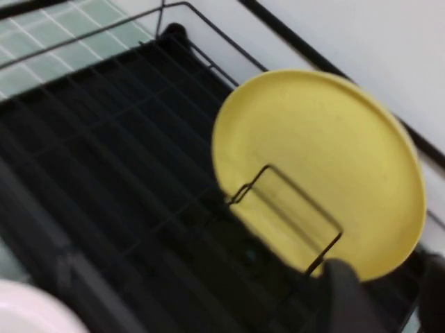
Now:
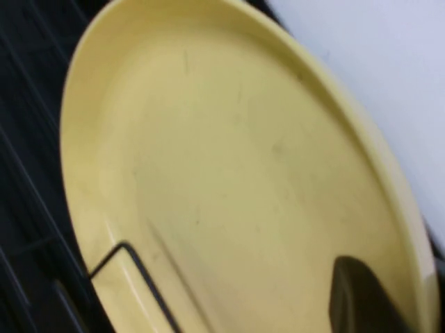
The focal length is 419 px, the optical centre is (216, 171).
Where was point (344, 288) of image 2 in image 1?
on the gripper
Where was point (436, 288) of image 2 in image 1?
on the gripper
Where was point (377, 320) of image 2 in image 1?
on the gripper
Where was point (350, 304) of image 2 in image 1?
on the gripper
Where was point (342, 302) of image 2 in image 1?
on the gripper
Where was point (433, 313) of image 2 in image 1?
on the gripper
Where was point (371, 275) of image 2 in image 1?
on the gripper
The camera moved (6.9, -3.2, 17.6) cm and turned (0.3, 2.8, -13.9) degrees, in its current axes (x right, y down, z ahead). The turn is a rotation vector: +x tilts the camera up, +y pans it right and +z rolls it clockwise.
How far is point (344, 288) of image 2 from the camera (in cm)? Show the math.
Match in image 1: it moves with the camera, so can't triangulate
Depth ≈ 9.8 cm
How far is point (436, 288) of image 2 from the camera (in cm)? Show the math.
Match in image 1: it moves with the camera, so can't triangulate
Depth ≈ 10.0 cm
